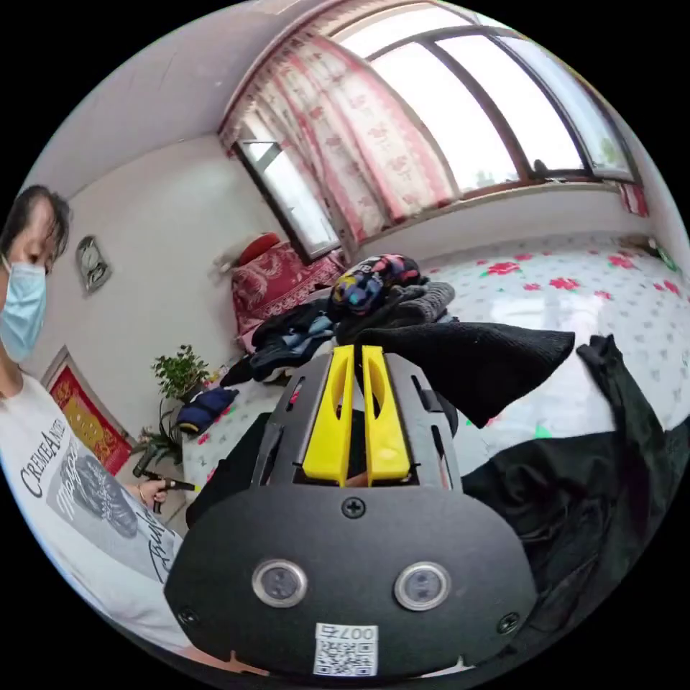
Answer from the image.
### what is distance of point [329, 317] to the camera
Give it in cm. Format: JSON
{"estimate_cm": 89.4}

### Tell me the distance between the camera and point [298, 309]. Give it in cm. Format: JSON
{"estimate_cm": 94.5}

### Camera distance of point [205, 486]? Give it in cm. Format: JSON
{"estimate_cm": 54.9}

### From this vantage point, how far off is point [255, 449]? Give it in cm. Format: JSON
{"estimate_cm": 63.9}

### What distance is point [351, 295] from the camera at? Give it in cm. Format: JSON
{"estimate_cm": 61.8}

### Is it the case that point [177, 279] is closer to the camera than point [251, 192]? Format: JSON
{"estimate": true}

### From point [251, 192], how far is point [177, 279]? Give it in cm. Format: JSON
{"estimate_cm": 128.5}

